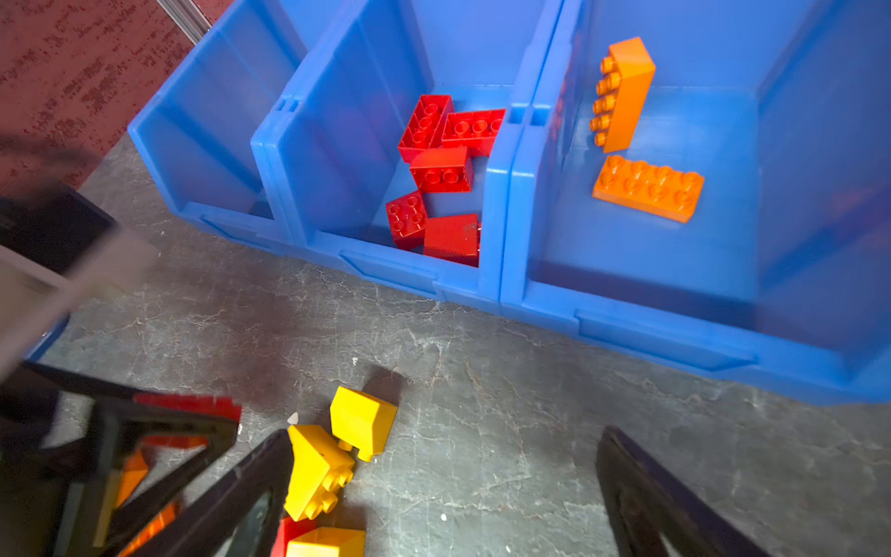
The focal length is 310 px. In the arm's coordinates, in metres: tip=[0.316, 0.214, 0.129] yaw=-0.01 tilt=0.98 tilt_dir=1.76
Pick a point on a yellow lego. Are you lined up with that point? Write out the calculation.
Yellow lego: at (363, 416)
Going straight down, the gripper lands at: (490, 447)
Gap right in the image ≈ -0.072 m
Gap up in the image ≈ 0.016 m
Image right, in the arm's axes = (cos(yaw), sin(yaw)) = (cos(-0.01), sin(-0.01)) = (1.000, -0.010)
Image up, in the arm's axes = (-sin(yaw), cos(yaw)) = (0.010, 1.000)
Move = gap right × image right + gap up × image up = -0.072 × (1.000, -0.010) + 0.016 × (0.010, 1.000) = (-0.072, 0.017) m
Goal = tip + move = (0.316, 0.214) + (-0.072, 0.017) = (0.244, 0.231) m
Distance to move = √((-0.072)² + 0.017²) = 0.074 m
Lined up (within 0.02 m)? 0.074 ≥ 0.02, so no
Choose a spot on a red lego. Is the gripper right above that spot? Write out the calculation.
Red lego: at (441, 167)
Going straight down, the gripper lands at: (490, 447)
Gap right in the image ≈ -0.019 m
Gap up in the image ≈ 0.187 m
Image right, in the arm's axes = (cos(yaw), sin(yaw)) = (cos(-0.01), sin(-0.01)) = (1.000, -0.010)
Image up, in the arm's axes = (-sin(yaw), cos(yaw)) = (0.010, 1.000)
Move = gap right × image right + gap up × image up = -0.019 × (1.000, -0.010) + 0.187 × (0.010, 1.000) = (-0.017, 0.187) m
Goal = tip + move = (0.316, 0.214) + (-0.017, 0.187) = (0.299, 0.401) m
Distance to move = √((-0.017)² + 0.187²) = 0.188 m
Lined up (within 0.02 m)? 0.188 ≥ 0.02, so no
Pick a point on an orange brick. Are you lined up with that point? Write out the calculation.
Orange brick: at (657, 190)
Going straight down, the gripper lands at: (490, 447)
Gap right in the image ≈ 0.130 m
Gap up in the image ≈ 0.146 m
Image right, in the arm's axes = (cos(yaw), sin(yaw)) = (cos(-0.01), sin(-0.01)) = (1.000, -0.010)
Image up, in the arm's axes = (-sin(yaw), cos(yaw)) = (0.010, 1.000)
Move = gap right × image right + gap up × image up = 0.130 × (1.000, -0.010) + 0.146 × (0.010, 1.000) = (0.131, 0.145) m
Goal = tip + move = (0.316, 0.214) + (0.131, 0.145) = (0.447, 0.359) m
Distance to move = √(0.131² + 0.145²) = 0.195 m
Lined up (within 0.02 m)? 0.195 ≥ 0.02, so no
